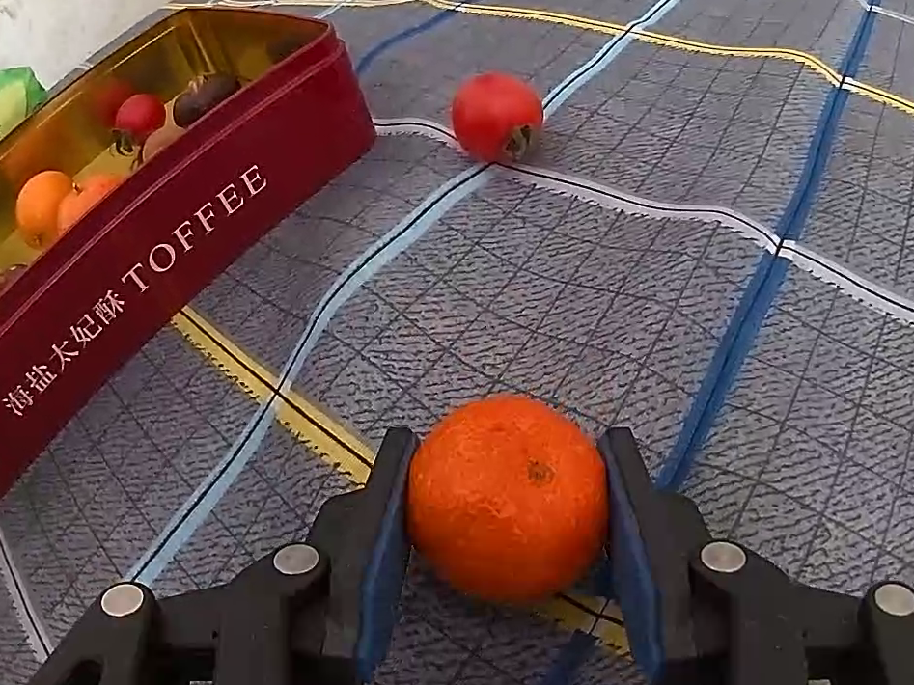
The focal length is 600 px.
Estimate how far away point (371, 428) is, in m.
0.140
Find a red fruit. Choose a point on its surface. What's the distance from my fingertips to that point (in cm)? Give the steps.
Where the fingertips would meet: pixel (512, 457), depth ~ 12.9 cm
Red fruit: pixel (498, 116), depth ~ 18.6 cm
Ahead = object depth - fingertip depth = 18.6 - 12.9 = 5.7 cm
Right of the fingertips ~ -0.4 cm
Down from the fingertips ~ -9.4 cm
Distance = sqrt(ahead**2 + right**2 + down**2) = sqrt(5.7**2 + (-0.4)**2 + (-9.4)**2) = 11.0 cm
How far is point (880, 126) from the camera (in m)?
0.186
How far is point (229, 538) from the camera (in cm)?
12.7
